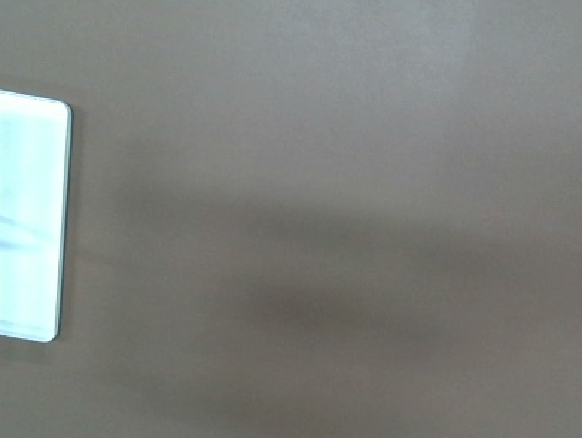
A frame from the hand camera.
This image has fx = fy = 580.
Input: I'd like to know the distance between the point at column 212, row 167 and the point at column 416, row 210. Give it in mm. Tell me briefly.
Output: roughly 196 mm
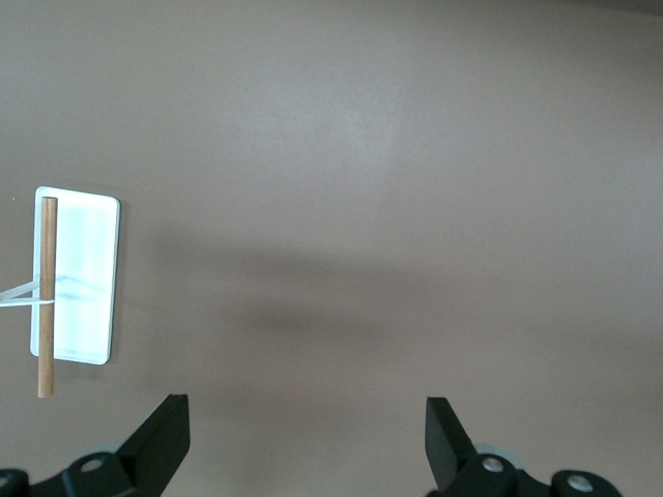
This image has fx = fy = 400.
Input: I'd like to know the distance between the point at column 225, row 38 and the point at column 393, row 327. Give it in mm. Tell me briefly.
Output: roughly 439 mm
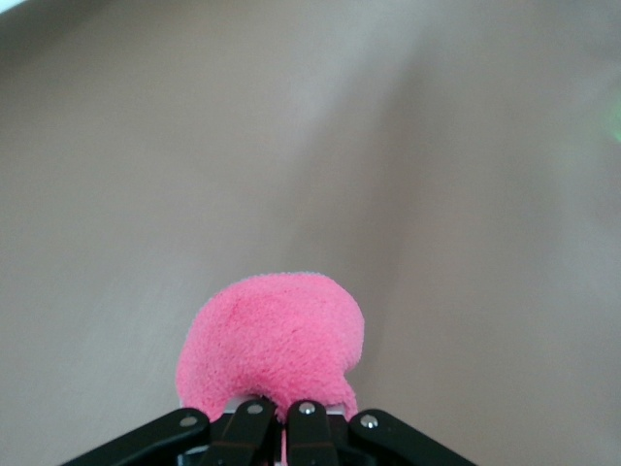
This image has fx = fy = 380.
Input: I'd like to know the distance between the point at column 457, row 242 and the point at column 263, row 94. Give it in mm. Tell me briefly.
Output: roughly 313 mm
